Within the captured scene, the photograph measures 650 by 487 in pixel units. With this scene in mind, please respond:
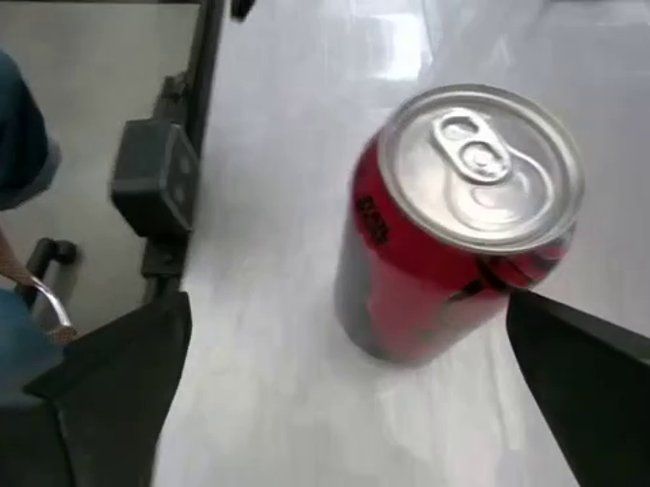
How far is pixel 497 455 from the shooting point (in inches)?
7.70

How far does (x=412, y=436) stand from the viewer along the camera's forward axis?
0.198 meters

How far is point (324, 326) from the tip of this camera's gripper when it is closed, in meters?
0.113

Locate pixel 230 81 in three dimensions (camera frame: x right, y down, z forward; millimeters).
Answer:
(-63, -108, 290)

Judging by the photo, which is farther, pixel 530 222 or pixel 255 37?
pixel 255 37

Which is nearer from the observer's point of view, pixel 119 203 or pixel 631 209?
pixel 119 203

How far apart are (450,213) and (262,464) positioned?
0.478 feet

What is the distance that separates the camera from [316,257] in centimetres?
23.6

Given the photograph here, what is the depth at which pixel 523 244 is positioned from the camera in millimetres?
105

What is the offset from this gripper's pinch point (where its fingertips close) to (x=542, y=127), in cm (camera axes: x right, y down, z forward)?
(5.0, -4.9, 0.8)

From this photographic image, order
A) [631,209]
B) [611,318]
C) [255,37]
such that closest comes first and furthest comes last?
[611,318], [631,209], [255,37]

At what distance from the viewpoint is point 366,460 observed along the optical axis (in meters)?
0.193

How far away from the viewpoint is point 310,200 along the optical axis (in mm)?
251

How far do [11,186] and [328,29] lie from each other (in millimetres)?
524

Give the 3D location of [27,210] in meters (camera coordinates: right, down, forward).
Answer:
(-0.752, -0.084, 1.082)

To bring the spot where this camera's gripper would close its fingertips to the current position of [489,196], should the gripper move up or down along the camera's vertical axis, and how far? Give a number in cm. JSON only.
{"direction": "up", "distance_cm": 3.0}

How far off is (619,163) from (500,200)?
0.213m

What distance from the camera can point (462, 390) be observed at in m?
0.208

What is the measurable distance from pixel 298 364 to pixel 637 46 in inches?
12.83

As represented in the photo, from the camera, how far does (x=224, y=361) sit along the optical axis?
0.210 metres

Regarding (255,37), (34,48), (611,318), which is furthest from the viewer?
(34,48)

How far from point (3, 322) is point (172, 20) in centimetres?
130.6

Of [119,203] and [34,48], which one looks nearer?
[119,203]

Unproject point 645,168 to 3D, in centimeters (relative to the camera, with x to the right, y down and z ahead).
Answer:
(19.3, -4.5, 26.9)

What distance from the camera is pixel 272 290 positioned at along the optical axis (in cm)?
22.6

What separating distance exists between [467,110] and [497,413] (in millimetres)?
148

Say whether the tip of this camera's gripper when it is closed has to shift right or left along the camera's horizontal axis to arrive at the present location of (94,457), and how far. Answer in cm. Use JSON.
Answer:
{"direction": "left", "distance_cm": 4.2}
